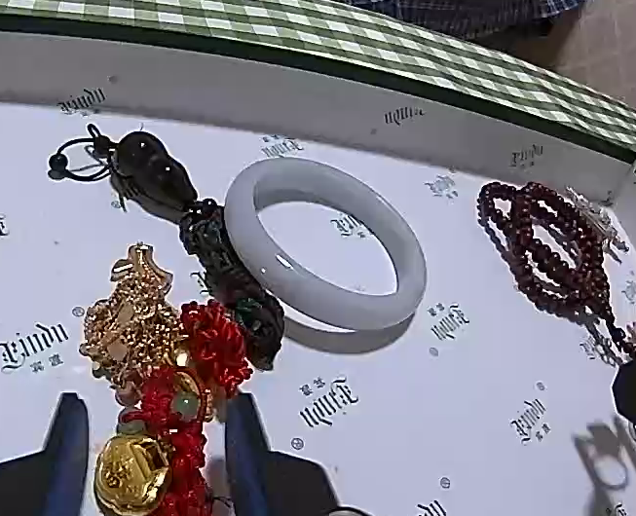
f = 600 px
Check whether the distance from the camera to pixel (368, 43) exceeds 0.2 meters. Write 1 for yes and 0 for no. 1
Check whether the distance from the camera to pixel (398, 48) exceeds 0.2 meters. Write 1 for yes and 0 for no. 1
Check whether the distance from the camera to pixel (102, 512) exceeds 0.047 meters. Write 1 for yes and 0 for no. 1
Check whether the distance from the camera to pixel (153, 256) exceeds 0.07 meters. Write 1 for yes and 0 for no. 1
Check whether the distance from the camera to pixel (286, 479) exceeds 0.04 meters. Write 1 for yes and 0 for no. 1
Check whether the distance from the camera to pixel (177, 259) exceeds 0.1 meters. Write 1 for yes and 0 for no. 1
